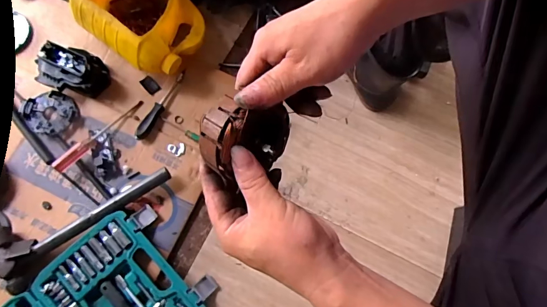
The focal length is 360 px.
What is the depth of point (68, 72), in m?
0.672
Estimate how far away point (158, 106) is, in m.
0.708
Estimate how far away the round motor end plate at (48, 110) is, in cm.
70.9
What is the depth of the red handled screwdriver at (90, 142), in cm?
69.0
